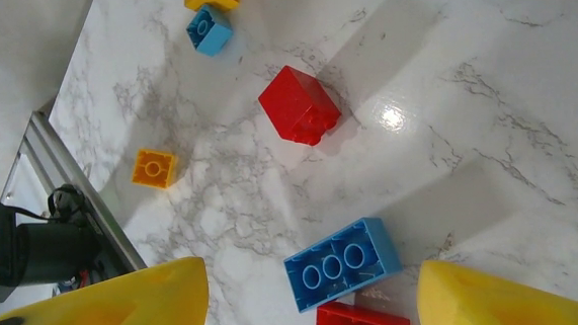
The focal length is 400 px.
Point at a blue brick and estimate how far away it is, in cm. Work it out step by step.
Position in the image: (341, 262)
Endpoints: (327, 237), (351, 291)
Span in the image = √((351 - 327)² + (291 - 237)²) = 59 px
Actual span ≈ 3.1 cm
Distance from the camera = focal length × actual span / span in the image = 400 × 3.1 / 59 = 21.0 cm
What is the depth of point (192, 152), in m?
0.357
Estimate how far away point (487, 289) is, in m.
0.074
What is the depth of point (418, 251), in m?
0.216
